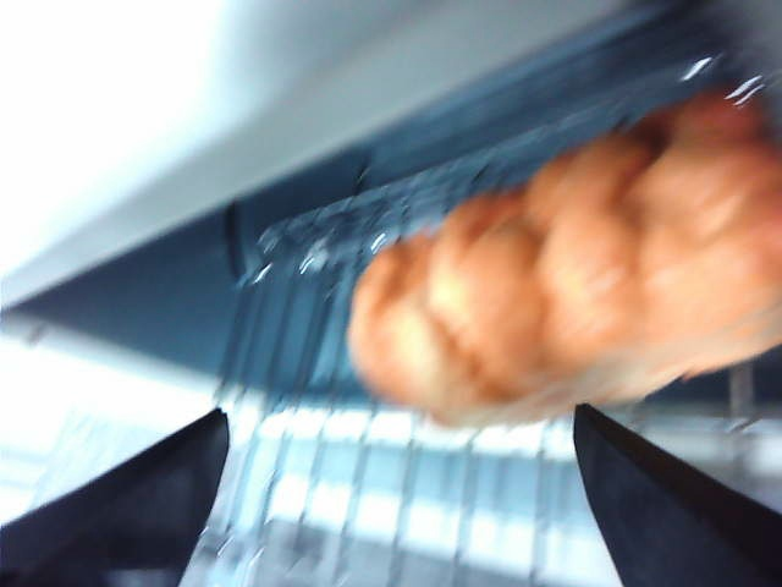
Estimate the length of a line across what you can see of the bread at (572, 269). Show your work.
Physical size: about 5.8 cm
Endpoints: (536, 174), (623, 398)
Size in pixels = sqrt((623 - 536)^2 + (398 - 174)^2) = 240 px
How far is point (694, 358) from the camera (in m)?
0.111
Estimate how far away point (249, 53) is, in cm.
8.9
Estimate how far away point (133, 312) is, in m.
0.255
